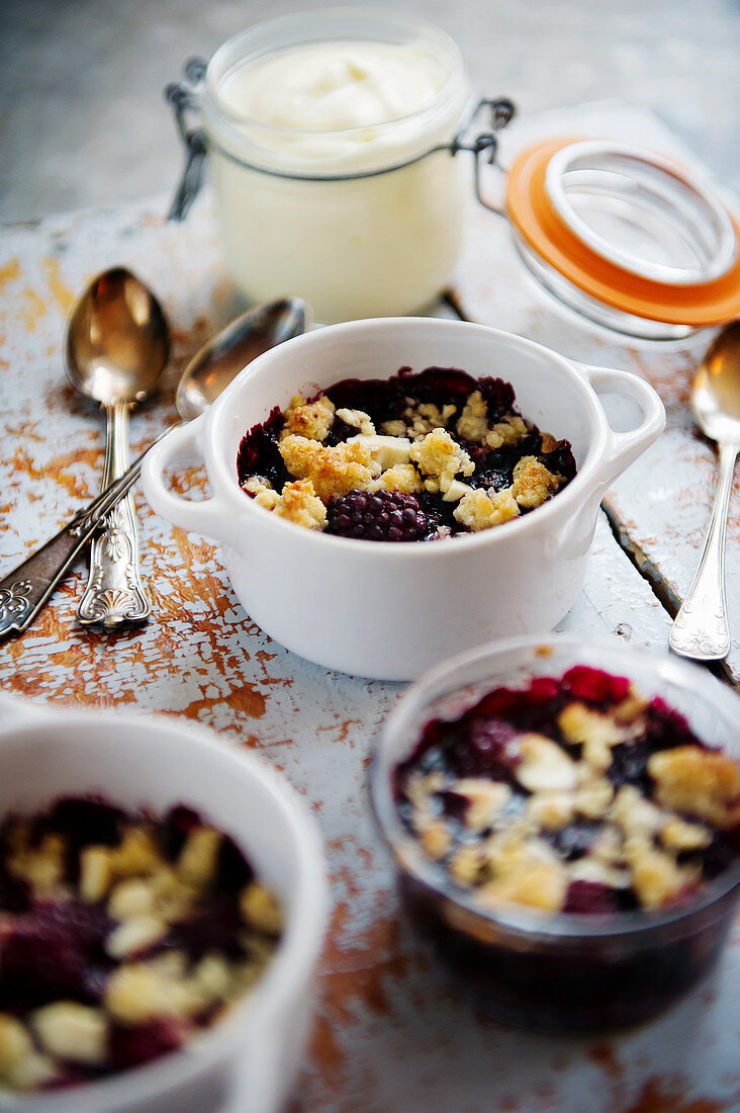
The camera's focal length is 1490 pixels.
[request] Report the depth value at the berry crumble dessert at (404, 457).
[reply] Around 42 centimeters
[request] Tell me the distance from the viewpoint to the white ceramic ramekin at (383, 576).
[reply] Around 37 centimeters
[request] Hey, which is nearer the camera, the glass jar at (335, 176) or the blackberry at (379, 516)?
[reply] The blackberry
[request] what's the real distance the white ceramic ramekin at (383, 576) to the metal clasp on jar at (198, 142)
[reply] Around 20 centimeters
[request] the camera and the metal clasp on jar at (198, 142) more than 120 centimeters apart?
[reply] No
[request] Where along the depth axis is the point at (185, 893), counting from the camera?
[reply] Around 33 centimeters
